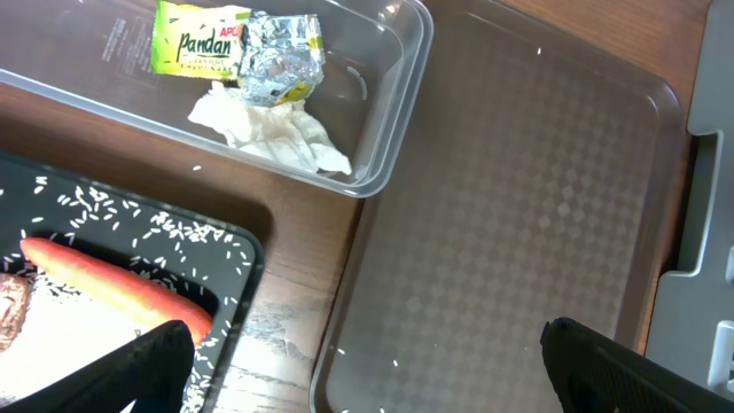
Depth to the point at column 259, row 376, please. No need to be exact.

30 centimetres

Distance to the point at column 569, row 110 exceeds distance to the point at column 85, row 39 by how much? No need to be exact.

9 centimetres

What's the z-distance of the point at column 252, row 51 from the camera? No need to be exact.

28 centimetres

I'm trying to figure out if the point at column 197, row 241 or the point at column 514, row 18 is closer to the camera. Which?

the point at column 197, row 241

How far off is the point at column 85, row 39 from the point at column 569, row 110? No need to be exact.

42 centimetres

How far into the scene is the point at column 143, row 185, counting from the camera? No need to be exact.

28 centimetres

